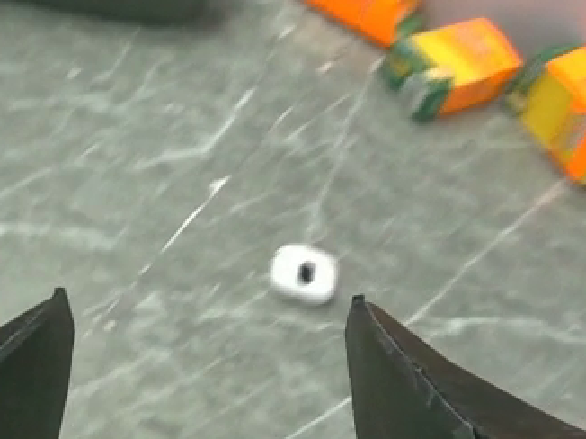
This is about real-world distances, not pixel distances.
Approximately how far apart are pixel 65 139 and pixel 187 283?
0.569ft

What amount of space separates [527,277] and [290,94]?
0.278m

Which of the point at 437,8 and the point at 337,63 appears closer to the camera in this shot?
the point at 337,63

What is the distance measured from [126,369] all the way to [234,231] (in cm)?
15.2

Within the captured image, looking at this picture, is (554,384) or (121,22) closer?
(554,384)

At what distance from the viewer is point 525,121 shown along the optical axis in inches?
29.26

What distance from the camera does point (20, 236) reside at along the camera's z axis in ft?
1.781

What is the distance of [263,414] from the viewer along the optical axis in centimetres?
51.5

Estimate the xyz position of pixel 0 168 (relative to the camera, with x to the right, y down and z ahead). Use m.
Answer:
(-0.244, -0.043, 0.572)

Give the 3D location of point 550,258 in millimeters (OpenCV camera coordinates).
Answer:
(233, 35, 664)

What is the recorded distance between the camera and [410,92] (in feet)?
2.320

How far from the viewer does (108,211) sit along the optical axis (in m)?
0.576

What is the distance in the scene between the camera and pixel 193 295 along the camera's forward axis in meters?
0.553

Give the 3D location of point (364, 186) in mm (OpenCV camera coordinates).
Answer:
(64, -30, 657)

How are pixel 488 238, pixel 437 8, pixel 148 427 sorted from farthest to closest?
pixel 437 8
pixel 488 238
pixel 148 427

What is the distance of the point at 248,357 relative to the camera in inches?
21.12

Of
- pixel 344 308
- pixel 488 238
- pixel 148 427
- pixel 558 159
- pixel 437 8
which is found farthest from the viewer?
pixel 437 8

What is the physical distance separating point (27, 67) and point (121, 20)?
0.111 m

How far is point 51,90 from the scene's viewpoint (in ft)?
2.068

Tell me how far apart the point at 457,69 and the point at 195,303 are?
35.1cm

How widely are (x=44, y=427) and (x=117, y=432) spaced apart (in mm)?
377

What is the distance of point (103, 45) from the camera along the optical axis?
0.676m

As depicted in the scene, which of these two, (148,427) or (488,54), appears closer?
(148,427)
